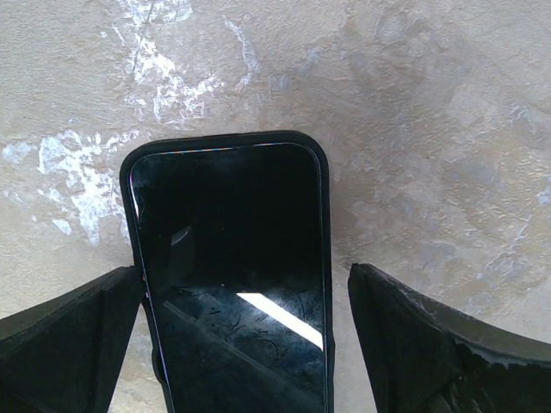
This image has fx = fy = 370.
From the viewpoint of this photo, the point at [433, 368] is 8.2 cm away.
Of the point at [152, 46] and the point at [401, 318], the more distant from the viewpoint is the point at [152, 46].
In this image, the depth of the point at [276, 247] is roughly 14.4 cm.
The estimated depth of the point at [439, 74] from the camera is 13.5 cm.
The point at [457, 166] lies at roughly 14.6 cm from the camera.
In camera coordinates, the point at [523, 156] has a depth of 14.6 cm.
